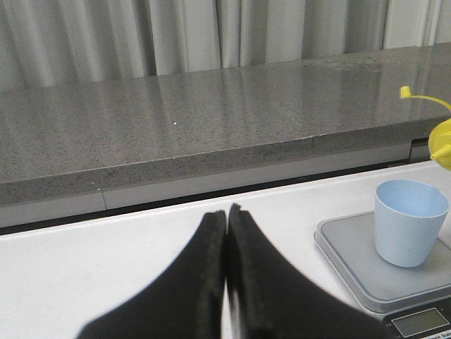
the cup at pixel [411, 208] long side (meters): 0.101
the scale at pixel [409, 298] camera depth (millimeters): 378
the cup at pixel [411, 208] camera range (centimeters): 42.0
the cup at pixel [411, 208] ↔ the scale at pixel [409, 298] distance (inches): 4.0
